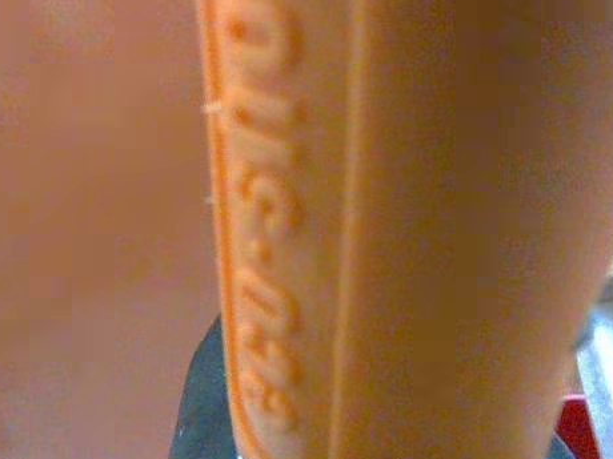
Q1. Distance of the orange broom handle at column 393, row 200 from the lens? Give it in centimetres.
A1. 5.4 cm

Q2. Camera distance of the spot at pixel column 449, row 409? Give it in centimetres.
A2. 6.2 cm

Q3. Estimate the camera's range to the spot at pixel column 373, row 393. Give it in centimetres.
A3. 6.2 cm

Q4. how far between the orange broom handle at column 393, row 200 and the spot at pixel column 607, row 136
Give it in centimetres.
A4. 2.1 cm

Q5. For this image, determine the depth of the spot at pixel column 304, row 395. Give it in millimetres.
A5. 65 mm

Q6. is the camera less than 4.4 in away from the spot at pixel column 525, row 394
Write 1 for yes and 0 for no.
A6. 1

